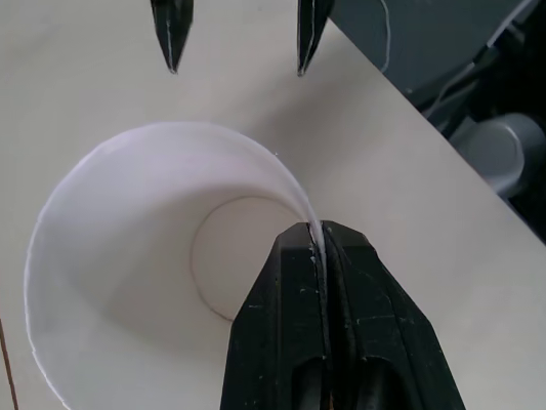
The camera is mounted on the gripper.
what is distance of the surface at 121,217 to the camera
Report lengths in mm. 116 mm.
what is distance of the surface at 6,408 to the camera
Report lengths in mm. 279 mm.
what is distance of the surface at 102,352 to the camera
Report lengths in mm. 103 mm.
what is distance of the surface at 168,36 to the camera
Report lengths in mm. 184 mm.
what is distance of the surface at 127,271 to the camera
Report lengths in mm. 125 mm.
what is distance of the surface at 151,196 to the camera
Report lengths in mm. 122 mm.
